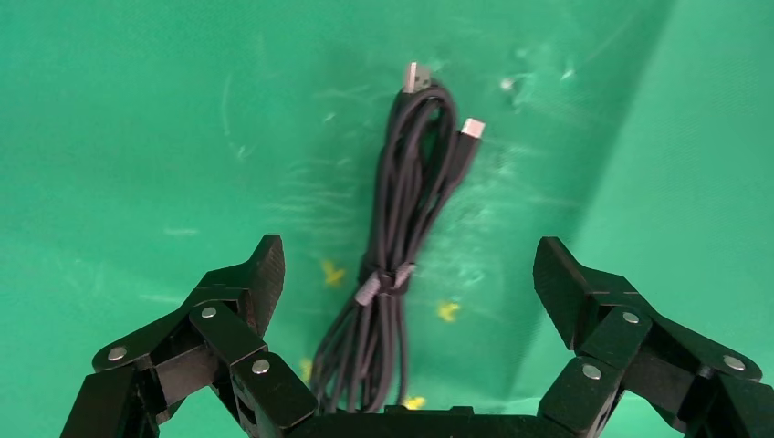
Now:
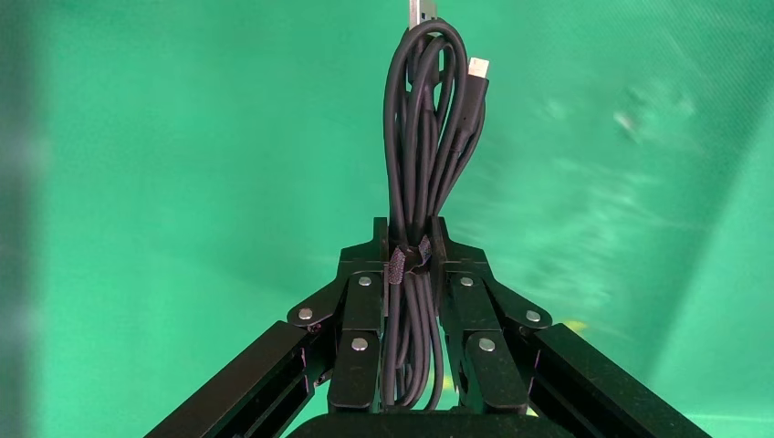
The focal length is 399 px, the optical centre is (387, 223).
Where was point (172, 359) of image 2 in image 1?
out of view
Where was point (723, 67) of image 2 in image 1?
[604, 35]
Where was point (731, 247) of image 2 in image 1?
[602, 227]
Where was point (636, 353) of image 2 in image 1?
[510, 335]
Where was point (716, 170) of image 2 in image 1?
[594, 145]
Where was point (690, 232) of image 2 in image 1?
[566, 209]
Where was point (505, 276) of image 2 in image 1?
hidden
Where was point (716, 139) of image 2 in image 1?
[594, 112]
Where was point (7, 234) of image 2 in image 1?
out of view
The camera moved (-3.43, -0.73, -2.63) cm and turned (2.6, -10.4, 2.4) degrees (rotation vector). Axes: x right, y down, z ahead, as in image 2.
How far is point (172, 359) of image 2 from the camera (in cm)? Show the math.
Match in image 1: out of view, so can't triangulate
Depth by eye ≈ 30.8 cm
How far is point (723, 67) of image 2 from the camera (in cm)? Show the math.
Match in image 1: (604, 35)
Lens distortion: small
With the camera's turn undone = (604, 35) rotated by (-2.6, 10.4, -2.4) degrees = (694, 24)
Shift in y = 24 - 67 = -43 px
Pixels from centre = 24 - 223 = -199 px
Depth = (focal length * move down - pixels from centre * move ahead) / shift = (399 * (-0.73) - (-199) * (-2.63)) / (-43) = (-291.27 - 523.37) / (-43) = -814.64 / (-43) = 18.9 cm
